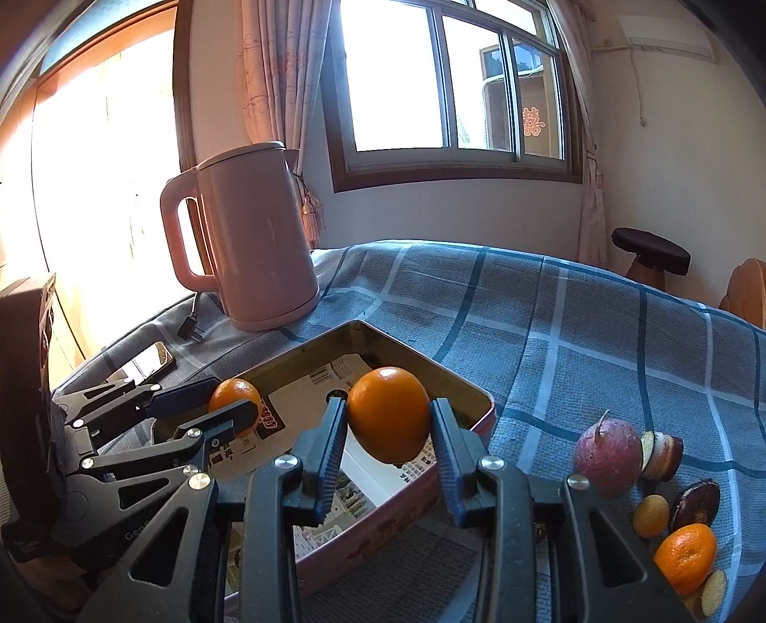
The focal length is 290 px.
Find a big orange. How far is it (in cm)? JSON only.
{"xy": [389, 411], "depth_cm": 10.6}
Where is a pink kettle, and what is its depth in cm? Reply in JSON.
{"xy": [243, 191], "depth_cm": 28.1}
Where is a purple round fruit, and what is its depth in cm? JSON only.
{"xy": [607, 453], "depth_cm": 11.8}
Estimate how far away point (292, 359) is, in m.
0.230
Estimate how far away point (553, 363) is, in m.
0.239
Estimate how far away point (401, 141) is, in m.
1.130
